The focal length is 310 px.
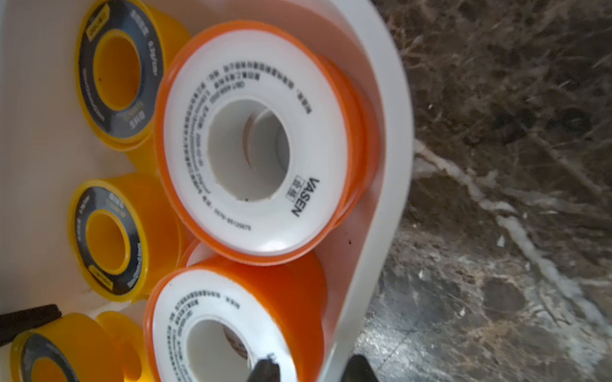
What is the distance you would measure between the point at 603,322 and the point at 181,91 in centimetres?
17.1

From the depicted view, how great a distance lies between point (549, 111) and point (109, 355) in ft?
0.684

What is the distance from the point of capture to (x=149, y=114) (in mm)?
122

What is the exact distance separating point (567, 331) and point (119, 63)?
0.204 m

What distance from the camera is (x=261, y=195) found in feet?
0.356

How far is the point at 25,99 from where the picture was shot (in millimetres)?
141

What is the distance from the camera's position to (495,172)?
120 mm

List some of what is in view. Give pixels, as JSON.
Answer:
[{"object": "orange spool", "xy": [223, 353]}]

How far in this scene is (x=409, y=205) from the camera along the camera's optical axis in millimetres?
134

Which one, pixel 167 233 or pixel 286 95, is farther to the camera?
pixel 167 233

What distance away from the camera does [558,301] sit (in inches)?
4.63

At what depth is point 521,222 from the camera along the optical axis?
0.390 feet

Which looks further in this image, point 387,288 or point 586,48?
point 387,288

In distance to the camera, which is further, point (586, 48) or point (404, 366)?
point (404, 366)

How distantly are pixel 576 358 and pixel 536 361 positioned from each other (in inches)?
0.53

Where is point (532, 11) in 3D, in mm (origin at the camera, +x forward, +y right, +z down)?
(109, 80, -59)

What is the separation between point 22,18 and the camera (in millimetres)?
128

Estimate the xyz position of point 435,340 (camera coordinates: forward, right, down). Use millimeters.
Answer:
(138, 58, 63)
